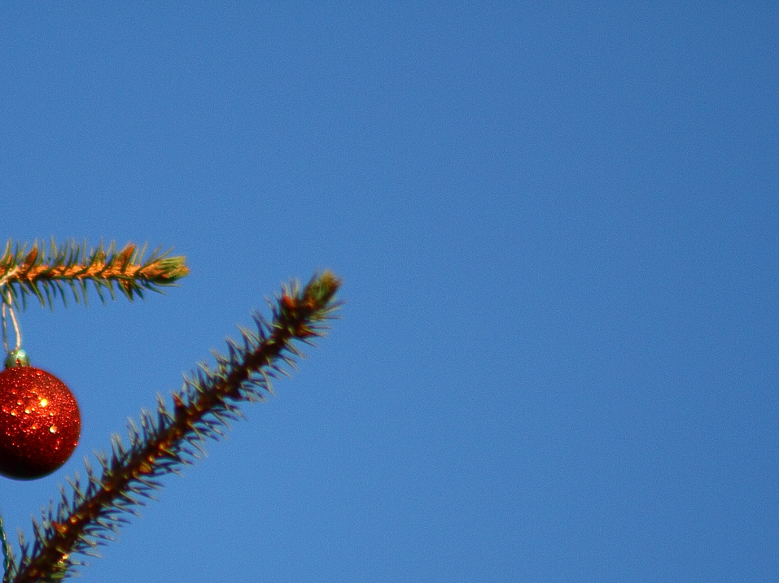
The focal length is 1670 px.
From the lens, the red ornament is about 87.5 cm away.
